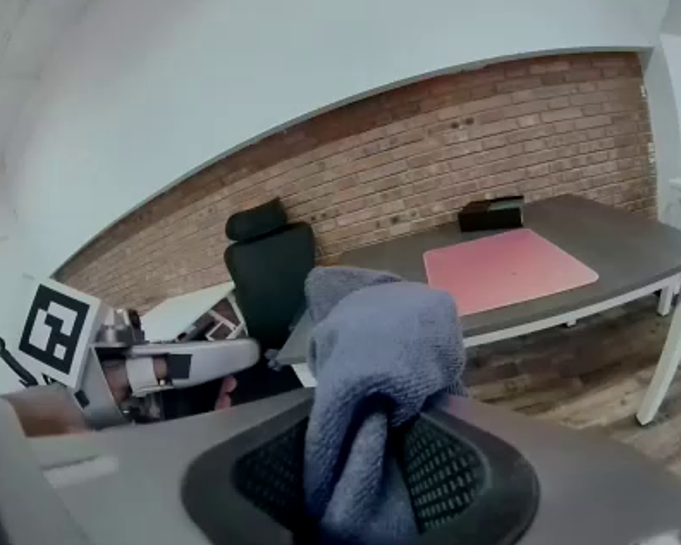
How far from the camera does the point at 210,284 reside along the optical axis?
1662 mm

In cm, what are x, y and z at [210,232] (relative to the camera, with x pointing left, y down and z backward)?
(79.6, -23.4, -150.5)

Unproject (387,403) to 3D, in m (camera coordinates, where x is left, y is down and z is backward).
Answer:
(-0.015, 0.044, -0.082)

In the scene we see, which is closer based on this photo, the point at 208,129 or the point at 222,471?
the point at 222,471

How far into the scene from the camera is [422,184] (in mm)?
1136

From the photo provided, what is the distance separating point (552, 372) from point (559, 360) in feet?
0.29

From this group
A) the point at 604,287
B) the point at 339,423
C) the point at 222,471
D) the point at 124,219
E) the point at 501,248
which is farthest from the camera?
the point at 124,219

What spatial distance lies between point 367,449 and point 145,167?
1.80 meters

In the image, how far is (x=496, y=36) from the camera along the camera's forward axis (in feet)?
2.27

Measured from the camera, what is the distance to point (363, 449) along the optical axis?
0.264ft

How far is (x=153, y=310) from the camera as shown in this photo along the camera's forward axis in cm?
163.9

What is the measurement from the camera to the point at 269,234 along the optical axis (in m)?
1.30

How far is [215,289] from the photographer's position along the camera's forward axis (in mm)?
1553

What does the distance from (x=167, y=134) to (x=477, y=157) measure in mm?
1586

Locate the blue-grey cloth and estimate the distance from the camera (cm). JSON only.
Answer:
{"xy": [375, 346], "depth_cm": 8.7}

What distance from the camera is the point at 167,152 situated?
3.972ft

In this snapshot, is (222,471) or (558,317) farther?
(558,317)

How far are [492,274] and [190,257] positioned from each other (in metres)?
1.73
